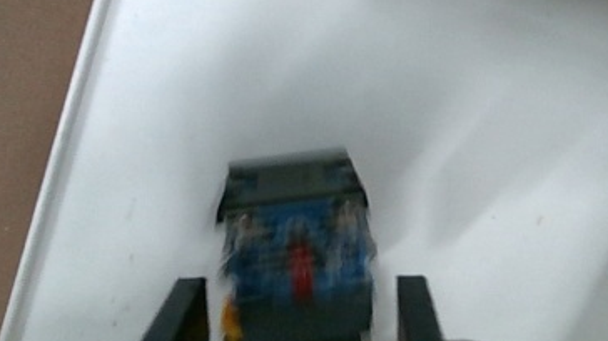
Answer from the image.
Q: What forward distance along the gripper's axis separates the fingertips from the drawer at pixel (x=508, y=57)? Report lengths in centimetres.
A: 5.3cm
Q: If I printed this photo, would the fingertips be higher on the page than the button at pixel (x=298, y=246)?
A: no
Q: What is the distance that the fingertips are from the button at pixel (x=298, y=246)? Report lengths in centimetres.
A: 1.7cm
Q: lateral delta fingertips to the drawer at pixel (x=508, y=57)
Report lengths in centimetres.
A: 6.5cm to the right
